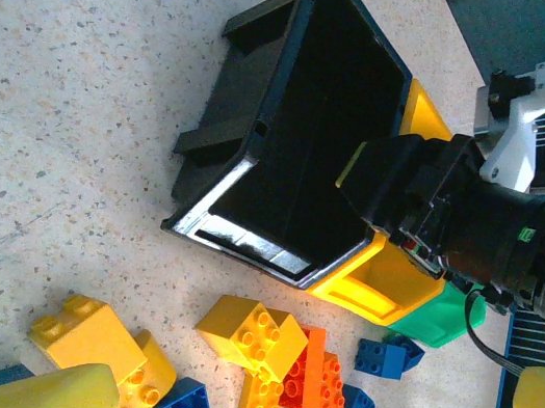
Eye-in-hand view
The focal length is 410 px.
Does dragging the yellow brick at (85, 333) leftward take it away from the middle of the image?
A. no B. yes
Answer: B.
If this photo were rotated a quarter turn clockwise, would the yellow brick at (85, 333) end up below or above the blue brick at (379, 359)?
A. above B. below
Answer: A.
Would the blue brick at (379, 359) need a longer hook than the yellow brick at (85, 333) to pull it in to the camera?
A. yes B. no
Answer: A.
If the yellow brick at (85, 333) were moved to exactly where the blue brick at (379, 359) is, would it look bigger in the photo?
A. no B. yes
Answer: A.
